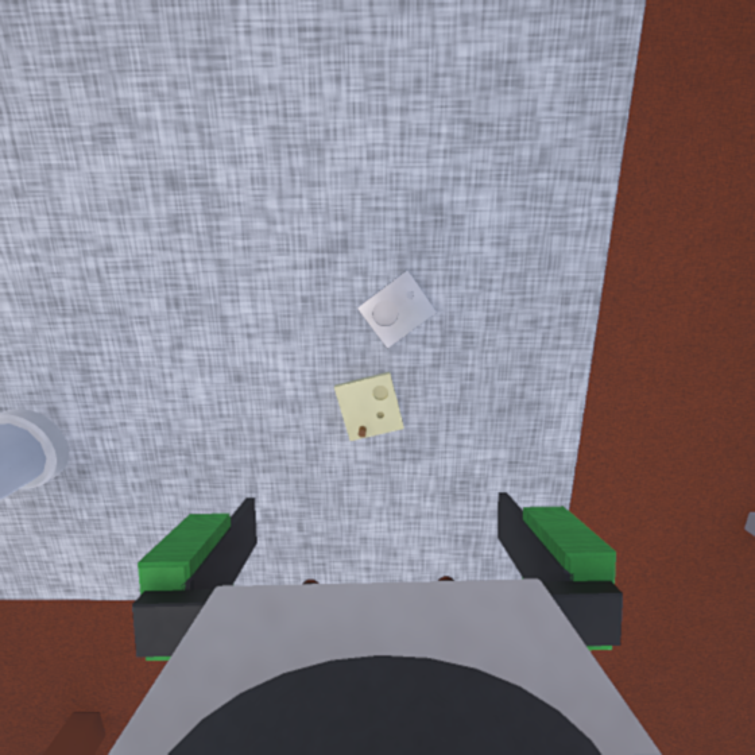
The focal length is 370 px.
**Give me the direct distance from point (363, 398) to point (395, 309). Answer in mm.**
99 mm.

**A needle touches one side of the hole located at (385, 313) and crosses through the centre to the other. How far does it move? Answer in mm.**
26 mm.

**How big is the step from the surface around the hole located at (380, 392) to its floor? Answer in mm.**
6 mm.

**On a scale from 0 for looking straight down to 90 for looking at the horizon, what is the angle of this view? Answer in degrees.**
16 deg.

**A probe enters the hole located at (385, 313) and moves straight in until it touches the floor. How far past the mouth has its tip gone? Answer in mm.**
5 mm.

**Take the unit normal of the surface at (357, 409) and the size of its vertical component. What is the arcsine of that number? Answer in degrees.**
90 deg.

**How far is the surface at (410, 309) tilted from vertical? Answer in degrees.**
90 deg.

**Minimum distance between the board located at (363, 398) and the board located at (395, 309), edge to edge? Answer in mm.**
26 mm.

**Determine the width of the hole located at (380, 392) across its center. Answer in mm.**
17 mm.

